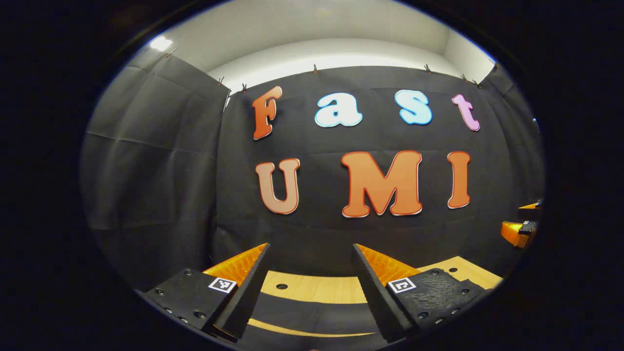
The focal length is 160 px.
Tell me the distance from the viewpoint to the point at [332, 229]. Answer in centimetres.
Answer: Roughly 69.3cm
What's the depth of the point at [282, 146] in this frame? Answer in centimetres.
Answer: Roughly 82.9cm
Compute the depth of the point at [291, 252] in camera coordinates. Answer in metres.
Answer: Roughly 0.768m
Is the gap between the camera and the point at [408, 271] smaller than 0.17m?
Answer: Yes
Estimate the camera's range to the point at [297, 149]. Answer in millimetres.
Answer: Roughly 791mm
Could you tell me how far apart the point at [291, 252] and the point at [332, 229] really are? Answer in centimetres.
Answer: Roughly 29.1cm
